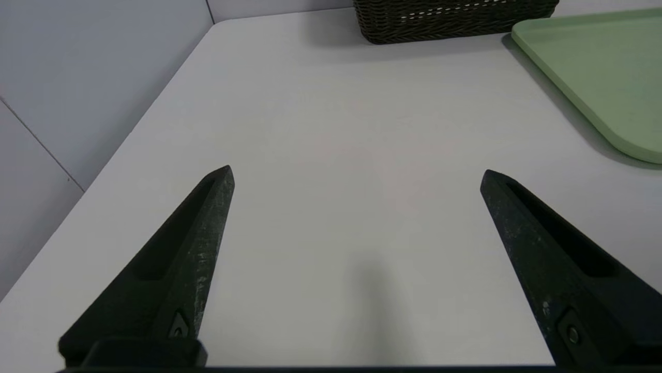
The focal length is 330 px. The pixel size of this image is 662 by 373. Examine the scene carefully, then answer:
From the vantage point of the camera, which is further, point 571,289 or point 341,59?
point 341,59

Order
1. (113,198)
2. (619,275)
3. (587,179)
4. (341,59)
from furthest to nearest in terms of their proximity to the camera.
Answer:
(341,59)
(113,198)
(587,179)
(619,275)

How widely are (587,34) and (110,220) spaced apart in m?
0.54

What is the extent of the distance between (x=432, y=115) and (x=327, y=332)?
0.22m

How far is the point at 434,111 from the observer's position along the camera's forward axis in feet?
1.03

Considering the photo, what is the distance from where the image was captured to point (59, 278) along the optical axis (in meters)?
0.22

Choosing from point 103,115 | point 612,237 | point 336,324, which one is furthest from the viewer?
point 103,115

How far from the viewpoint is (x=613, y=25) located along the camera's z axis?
0.40 meters

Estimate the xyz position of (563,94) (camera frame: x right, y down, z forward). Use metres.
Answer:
(0.218, -0.088, 0.309)

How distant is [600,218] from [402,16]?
312 millimetres

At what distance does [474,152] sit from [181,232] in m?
0.24

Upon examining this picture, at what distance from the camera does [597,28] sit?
40.0 cm

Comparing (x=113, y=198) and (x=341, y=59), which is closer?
(x=113, y=198)

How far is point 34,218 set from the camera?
0.847 feet

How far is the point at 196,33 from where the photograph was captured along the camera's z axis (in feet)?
1.70

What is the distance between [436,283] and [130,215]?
228mm

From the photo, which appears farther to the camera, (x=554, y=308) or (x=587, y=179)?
(x=587, y=179)

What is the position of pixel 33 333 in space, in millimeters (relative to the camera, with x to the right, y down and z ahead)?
(-174, 85, 193)

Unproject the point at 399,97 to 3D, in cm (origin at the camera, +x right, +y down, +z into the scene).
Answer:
(7.0, -9.3, 34.0)

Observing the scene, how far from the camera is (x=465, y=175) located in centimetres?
25.0

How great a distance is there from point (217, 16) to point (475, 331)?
1.994ft

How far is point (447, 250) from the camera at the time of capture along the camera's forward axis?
0.671 feet

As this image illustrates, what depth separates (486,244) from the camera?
8.09 inches
